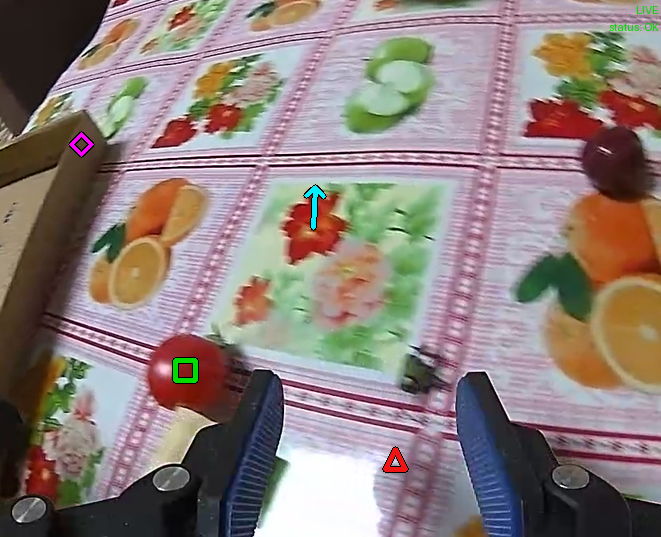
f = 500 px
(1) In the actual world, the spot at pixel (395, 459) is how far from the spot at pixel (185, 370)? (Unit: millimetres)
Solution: 84
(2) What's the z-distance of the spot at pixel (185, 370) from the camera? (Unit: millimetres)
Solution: 180
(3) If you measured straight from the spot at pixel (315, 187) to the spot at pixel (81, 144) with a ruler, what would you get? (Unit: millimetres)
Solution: 192
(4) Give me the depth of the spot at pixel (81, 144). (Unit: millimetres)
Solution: 316
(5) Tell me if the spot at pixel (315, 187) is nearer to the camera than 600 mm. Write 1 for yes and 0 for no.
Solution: 1
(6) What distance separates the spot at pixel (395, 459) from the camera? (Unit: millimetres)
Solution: 159
